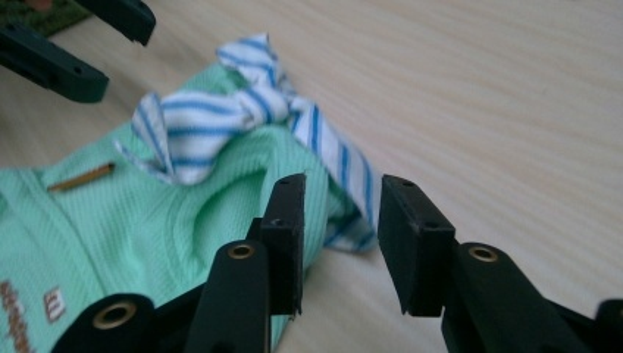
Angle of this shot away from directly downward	31 degrees
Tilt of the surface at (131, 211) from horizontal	8 degrees
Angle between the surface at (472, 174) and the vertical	90 degrees
